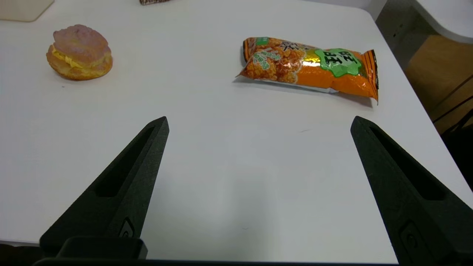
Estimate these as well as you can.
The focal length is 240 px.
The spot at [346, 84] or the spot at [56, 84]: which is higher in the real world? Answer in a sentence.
Of the spot at [346, 84] and the spot at [56, 84], the spot at [346, 84] is higher.
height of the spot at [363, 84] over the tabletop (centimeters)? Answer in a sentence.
The spot at [363, 84] is 3.4 centimetres above the tabletop.
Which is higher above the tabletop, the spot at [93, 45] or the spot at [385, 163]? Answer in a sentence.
The one that's higher is the spot at [385, 163].
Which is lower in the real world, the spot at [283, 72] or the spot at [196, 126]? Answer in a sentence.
The one that's lower is the spot at [196, 126].
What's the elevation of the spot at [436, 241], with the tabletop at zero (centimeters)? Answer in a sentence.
The spot at [436, 241] is 18.2 centimetres above the tabletop.
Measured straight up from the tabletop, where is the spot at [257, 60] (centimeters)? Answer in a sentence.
Measured up from the tabletop, the spot at [257, 60] is at 3.9 centimetres.
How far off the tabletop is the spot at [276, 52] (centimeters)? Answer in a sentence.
Measured up from the tabletop, the spot at [276, 52] is at 4.5 centimetres.
